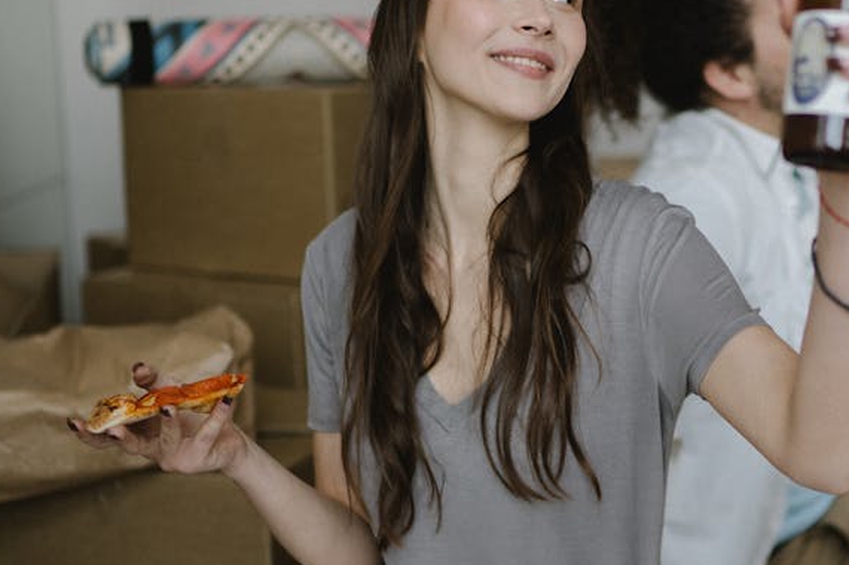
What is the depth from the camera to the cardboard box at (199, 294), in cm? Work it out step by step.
Edges: (84, 315), (303, 335)
Real span parallel to the image plane ≈ 31.5 cm
Apparent span = √((303 - 84)² + (335 - 315)²) = 220 px
Focal length ≈ 1430 px
Distance = focal length × real span / apparent span = 1430 × 31.5 / 220 = 204.8 cm
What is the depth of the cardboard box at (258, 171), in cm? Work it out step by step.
Edges: (124, 182), (354, 182)
Real span parallel to the image plane ≈ 32.2 cm
Apparent span = 354 - 124 = 230 px
Distance = focal length × real span / apparent span = 1430 × 32.2 / 230 = 200.2 cm
